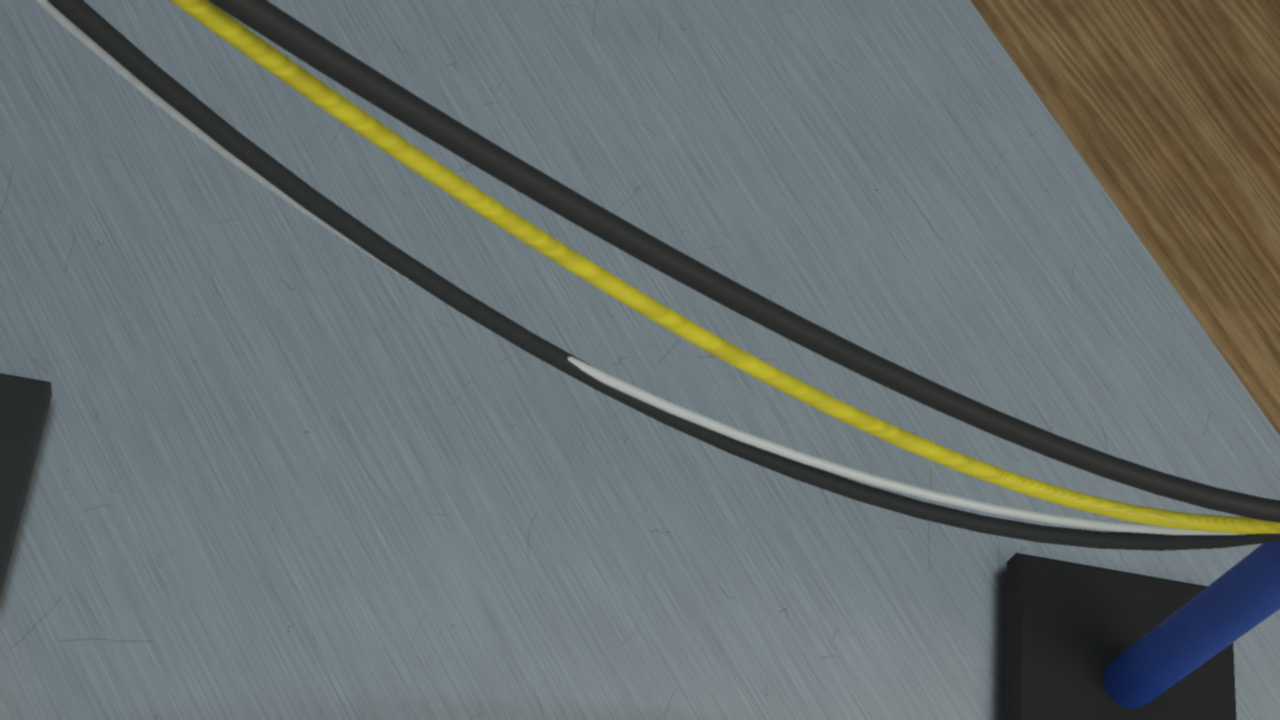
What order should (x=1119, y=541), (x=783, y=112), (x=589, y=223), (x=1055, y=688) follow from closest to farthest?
(x=589, y=223) → (x=1119, y=541) → (x=1055, y=688) → (x=783, y=112)

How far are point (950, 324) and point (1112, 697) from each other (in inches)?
7.00

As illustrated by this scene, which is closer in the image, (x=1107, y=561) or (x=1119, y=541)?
(x=1119, y=541)

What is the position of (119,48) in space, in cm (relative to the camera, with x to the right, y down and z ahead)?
(-12.7, -7.6, 50.7)

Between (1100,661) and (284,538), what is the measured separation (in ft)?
1.07

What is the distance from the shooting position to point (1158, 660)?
785 millimetres

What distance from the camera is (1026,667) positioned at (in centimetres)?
82.3

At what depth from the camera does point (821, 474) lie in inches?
26.99

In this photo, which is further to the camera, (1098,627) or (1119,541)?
(1098,627)

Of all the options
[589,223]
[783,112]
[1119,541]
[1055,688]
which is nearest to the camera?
[589,223]

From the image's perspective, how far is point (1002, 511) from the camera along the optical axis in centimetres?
69.5

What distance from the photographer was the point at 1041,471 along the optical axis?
0.88 metres

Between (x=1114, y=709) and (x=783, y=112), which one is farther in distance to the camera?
(x=783, y=112)

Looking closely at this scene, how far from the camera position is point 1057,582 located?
33.17 inches

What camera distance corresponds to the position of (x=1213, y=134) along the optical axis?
6.998 feet

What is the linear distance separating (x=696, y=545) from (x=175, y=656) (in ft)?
0.68

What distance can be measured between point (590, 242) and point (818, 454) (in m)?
0.13

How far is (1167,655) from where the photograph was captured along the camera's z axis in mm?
779

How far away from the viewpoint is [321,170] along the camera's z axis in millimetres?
874

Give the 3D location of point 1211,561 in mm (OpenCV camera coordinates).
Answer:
(242, 85, 879)

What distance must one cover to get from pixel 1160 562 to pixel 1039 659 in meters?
0.09

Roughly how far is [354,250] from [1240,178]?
1.46 m

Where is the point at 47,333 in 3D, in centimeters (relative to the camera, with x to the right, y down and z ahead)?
(-23.2, -1.0, 81.5)
